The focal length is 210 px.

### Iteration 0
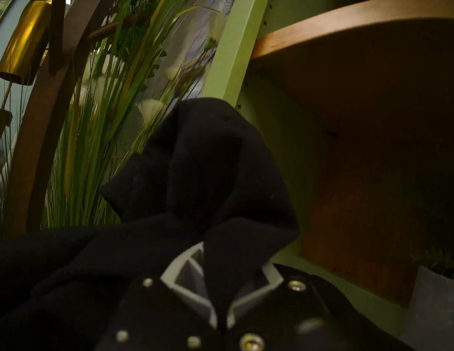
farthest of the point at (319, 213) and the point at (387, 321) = point at (319, 213)
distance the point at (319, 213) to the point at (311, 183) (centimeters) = 6.2
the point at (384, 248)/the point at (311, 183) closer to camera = point at (384, 248)

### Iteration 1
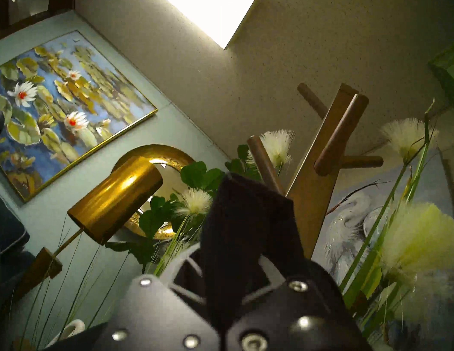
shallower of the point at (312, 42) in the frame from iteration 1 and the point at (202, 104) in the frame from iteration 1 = point at (312, 42) in the frame from iteration 1
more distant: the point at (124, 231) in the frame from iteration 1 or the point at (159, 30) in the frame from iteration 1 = point at (159, 30) in the frame from iteration 1
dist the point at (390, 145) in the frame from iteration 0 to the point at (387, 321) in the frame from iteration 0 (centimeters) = 27.9
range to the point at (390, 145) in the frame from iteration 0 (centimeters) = 32.5
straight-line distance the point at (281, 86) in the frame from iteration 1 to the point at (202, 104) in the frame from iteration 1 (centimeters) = 70.9
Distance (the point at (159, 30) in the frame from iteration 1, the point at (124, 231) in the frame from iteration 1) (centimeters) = 149.9
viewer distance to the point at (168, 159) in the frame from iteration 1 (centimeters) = 162.9
